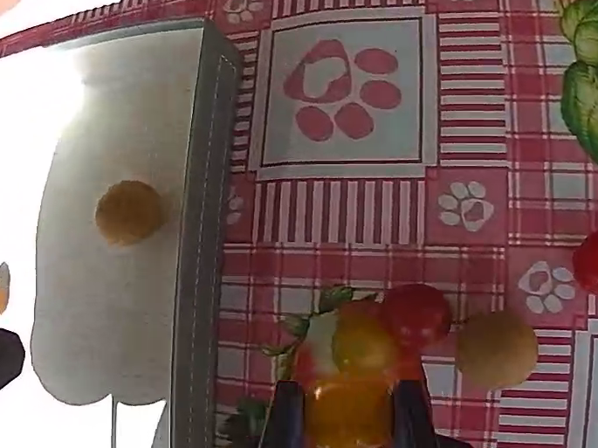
To grasp the brownish-green fruit, what opening width is needed?
A) 3 centimetres
B) 8 centimetres
C) 4 centimetres
D) 6 centimetres
-> A
Work out how far the yellow tomato at (363, 342) is from the camera's viewpoint.
A) 26 centimetres
B) 18 centimetres
-> B
Give me the depth of the strawberry tablecloth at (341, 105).
A) 20 centimetres
B) 43 centimetres
-> A
Can you tell me whether the red tomato at (417, 314) or the yellow-orange tomato at (347, 416) is closer to the camera?
A) the yellow-orange tomato
B) the red tomato
-> A
